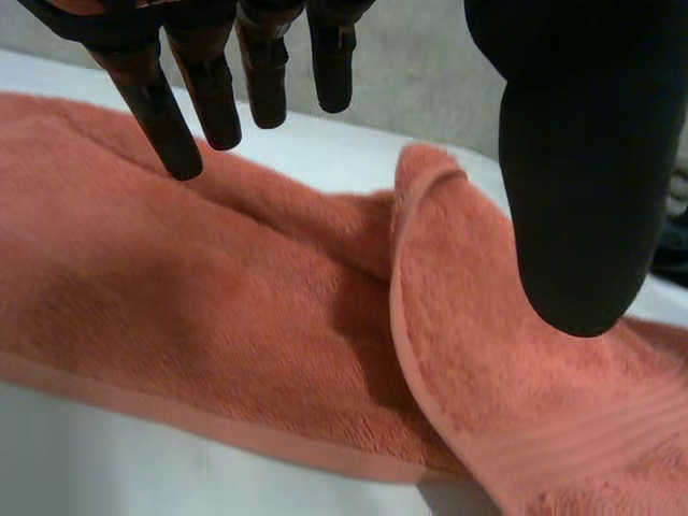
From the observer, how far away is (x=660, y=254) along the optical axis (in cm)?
49.3

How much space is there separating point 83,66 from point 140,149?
1.339 feet

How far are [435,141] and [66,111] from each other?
0.740m

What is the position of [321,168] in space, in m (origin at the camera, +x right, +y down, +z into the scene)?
(-0.025, -0.103, 0.466)

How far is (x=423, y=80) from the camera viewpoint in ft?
2.619

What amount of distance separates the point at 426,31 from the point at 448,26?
4.9cm

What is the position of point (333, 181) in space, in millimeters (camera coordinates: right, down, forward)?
(-12, -83, 436)

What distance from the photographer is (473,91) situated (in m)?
0.864

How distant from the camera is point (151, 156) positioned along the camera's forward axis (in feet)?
0.871

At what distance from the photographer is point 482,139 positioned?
94.9 cm

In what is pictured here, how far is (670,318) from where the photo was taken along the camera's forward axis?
0.393 metres

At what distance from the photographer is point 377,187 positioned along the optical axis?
1.523 ft

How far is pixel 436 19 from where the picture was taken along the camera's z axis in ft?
2.432

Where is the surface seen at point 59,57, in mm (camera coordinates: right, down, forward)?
(-368, -264, 540)

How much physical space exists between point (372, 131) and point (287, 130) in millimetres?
249

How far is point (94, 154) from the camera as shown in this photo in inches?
10.20

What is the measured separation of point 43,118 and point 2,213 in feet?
0.282
